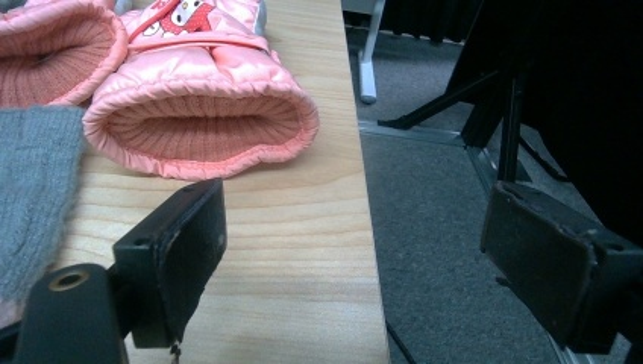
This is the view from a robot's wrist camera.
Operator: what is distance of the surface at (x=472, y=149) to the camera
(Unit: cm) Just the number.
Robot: 130.3
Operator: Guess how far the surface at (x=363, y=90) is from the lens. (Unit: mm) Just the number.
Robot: 1465
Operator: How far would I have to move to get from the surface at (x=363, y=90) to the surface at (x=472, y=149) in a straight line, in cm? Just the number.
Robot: 52.3
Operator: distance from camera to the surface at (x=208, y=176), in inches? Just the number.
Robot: 6.4
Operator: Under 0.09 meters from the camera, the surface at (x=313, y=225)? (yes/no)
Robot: No
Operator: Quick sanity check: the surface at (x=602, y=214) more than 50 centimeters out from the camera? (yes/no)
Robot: Yes
